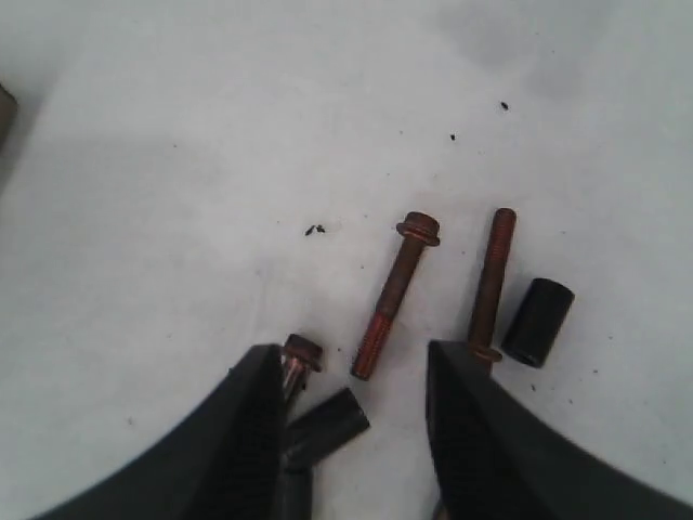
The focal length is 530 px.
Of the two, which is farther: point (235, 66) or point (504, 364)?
point (235, 66)

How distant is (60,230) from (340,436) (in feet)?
0.50

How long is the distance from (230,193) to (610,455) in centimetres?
19.8

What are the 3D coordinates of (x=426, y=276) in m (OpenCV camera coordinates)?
(0.035, 0.018, 0.239)

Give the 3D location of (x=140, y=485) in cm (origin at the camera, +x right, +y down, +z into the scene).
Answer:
(-2.6, 3.1, 6.7)

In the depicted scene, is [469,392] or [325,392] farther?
[325,392]

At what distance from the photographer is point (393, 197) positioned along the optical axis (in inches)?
9.82

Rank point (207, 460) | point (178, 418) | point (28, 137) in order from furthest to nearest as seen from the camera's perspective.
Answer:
point (28, 137)
point (178, 418)
point (207, 460)

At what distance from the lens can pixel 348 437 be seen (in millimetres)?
207

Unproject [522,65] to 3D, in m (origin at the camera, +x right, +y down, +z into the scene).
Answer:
(0.088, -0.086, 0.269)

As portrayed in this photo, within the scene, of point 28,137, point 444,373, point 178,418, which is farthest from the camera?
point 28,137

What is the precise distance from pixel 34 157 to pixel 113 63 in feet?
0.19

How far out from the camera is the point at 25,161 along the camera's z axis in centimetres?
25.0

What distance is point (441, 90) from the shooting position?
265 mm

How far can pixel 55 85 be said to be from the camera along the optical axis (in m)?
0.26

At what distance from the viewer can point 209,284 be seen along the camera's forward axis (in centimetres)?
23.7

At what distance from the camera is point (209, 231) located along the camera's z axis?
243 mm

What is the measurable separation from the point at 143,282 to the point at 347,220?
9.4cm

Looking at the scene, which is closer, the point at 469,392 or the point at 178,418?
the point at 469,392

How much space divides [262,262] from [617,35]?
212mm

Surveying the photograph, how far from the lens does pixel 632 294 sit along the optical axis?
0.24 meters

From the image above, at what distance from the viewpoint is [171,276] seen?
9.33 inches
